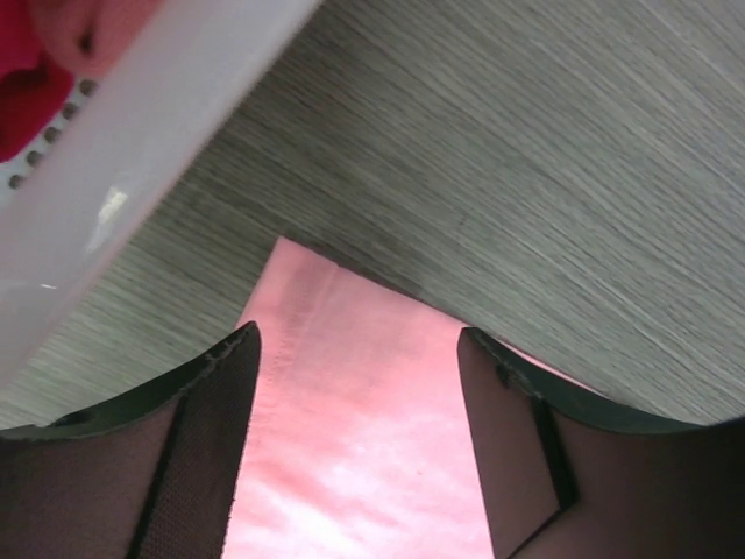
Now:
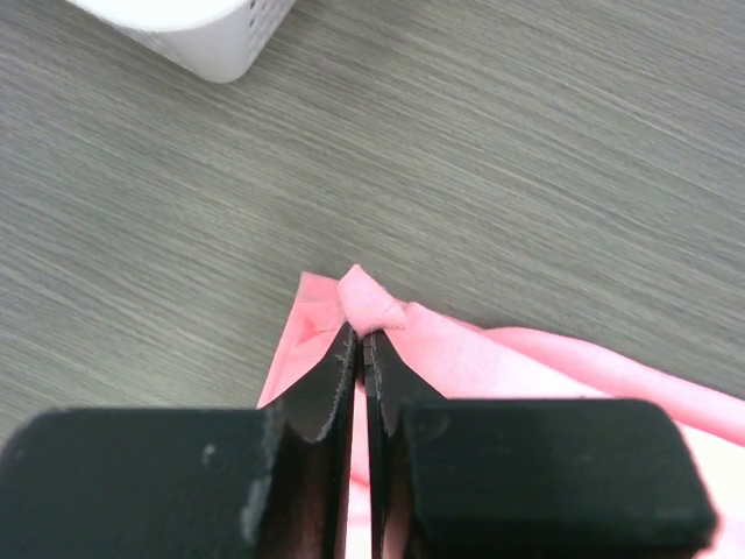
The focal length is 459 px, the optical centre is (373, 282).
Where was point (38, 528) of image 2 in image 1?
on the gripper
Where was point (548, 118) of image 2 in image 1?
[529, 323]
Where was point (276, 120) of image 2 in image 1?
[121, 291]
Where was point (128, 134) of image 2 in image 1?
out of view
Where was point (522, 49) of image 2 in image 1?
[523, 211]
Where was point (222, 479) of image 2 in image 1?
on the gripper
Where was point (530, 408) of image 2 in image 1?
on the gripper
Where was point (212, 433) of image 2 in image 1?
on the gripper
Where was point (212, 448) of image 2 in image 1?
on the gripper
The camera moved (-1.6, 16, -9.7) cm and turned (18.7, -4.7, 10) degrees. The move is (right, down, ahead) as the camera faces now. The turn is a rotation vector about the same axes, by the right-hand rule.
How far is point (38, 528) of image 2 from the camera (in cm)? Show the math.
Match in image 1: it moves with the camera, so can't triangulate
Depth ≈ 2.8 cm
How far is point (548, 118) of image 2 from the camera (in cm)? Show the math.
Match in image 1: (529, 323)
Lens distortion: small
Without the rotation = (529, 323) rotated by (-18.7, 4.7, -10) degrees = (606, 452)
Parallax in y = 452 - 118 = 334 px
Pixels from centre = 452 - 282 = 170 px
Depth = (focal length * move down - pixels from centre * move ahead) / parallax = (459 * 16 - 170 * (-9.7)) / 334 = (7344 - (-1649)) / 334 = 8993 / 334 = 26.9 cm
